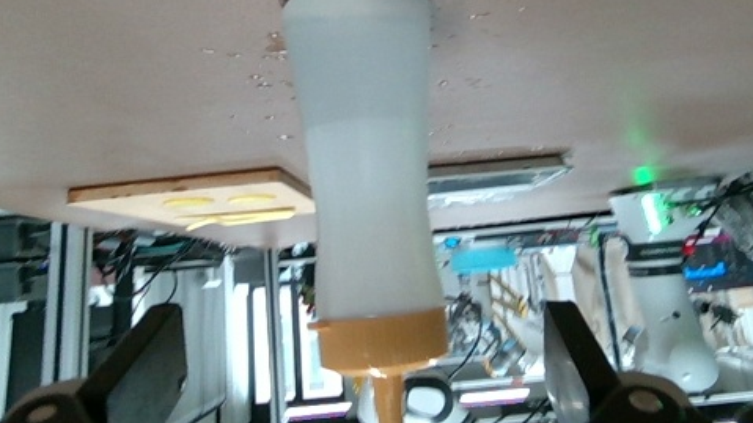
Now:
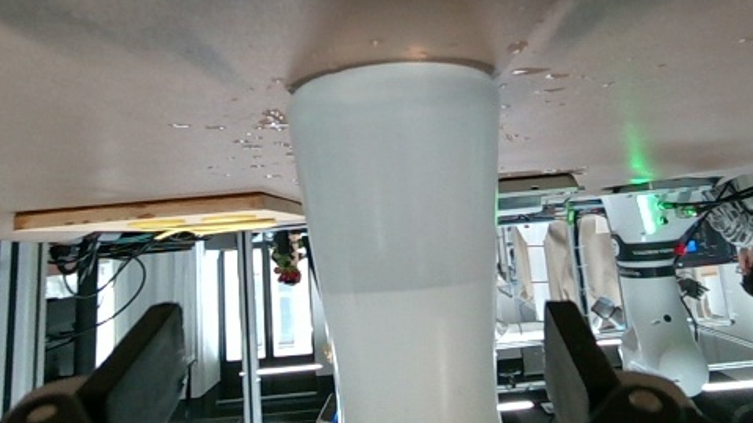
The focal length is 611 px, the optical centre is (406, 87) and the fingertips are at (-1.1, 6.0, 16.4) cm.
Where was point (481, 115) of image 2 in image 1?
[413, 27]
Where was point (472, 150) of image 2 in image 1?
[407, 60]
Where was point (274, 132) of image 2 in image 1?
[279, 65]
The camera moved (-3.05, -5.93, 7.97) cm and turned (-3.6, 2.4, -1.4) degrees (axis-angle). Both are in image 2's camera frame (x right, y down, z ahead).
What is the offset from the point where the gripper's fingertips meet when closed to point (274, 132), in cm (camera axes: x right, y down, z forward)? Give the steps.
Match in image 1: (279, 65)
Lens distortion: small
Without the rotation = (279, 65) rotated by (3.6, -2.4, 1.4) degrees = (252, 23)
Shift in y = 23 - 132 = -109 px
Pixels from centre = 23 - 87 = -64 px
Depth = (focal length * move down - pixels from centre * move ahead) / shift = (611 * (-5.93) - (-64) * 7.97) / (-109) = (-3623.23 - (-510.08)) / (-109) = -3113.15 / (-109) = 28.6 cm
Right of the camera = (x - centre x) * depth / focal length = (274 - 406) * 28.6 / 611 = -6.2 cm
Down from the camera = (y - centre y) * depth / focal length = (132 - 87) * 28.6 / 611 = 2.1 cm
From the fingertips = (right, down, depth) - fingertips = (-6.2, 2.1, 28.6) - (-1.1, 6.0, 16.4) = (-5.1, -3.9, 12.2) cm
If I closed now, would that point be between the fingertips? no
